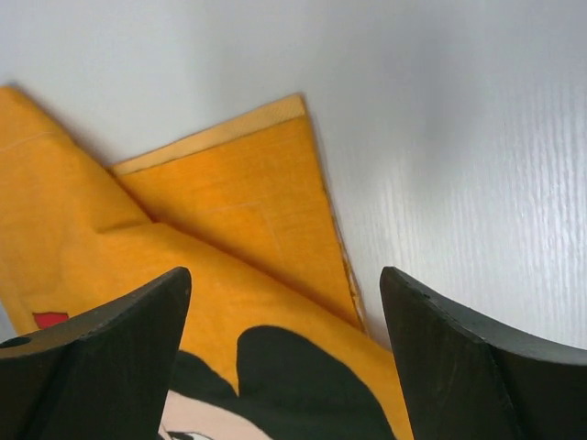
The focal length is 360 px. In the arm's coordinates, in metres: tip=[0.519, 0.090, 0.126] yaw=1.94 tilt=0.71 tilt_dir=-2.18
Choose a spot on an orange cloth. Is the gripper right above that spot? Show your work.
Orange cloth: pixel (53, 210)
Spot straight below the gripper: (346, 217)
Error right in the image ~ -0.298 m
Error up in the image ~ -0.033 m
Image right, in the arm's axes = (cos(yaw), sin(yaw)) = (cos(1.94), sin(1.94)) = (-0.361, 0.933)
Image up, in the arm's axes = (-sin(yaw), cos(yaw)) = (-0.933, -0.361)
Move = error right * image right + error up * image up = -0.298 * (-0.361, 0.933) + (-0.033) * (-0.933, -0.361) = (0.138, -0.266) m
Target = tip + move = (0.519, 0.090) + (0.138, -0.266) = (0.657, -0.176) m
Distance to move = sqrt(0.138**2 + (-0.266)**2) = 0.300 m
Lined up (within 0.02 m)? 0.300 >= 0.02, so no
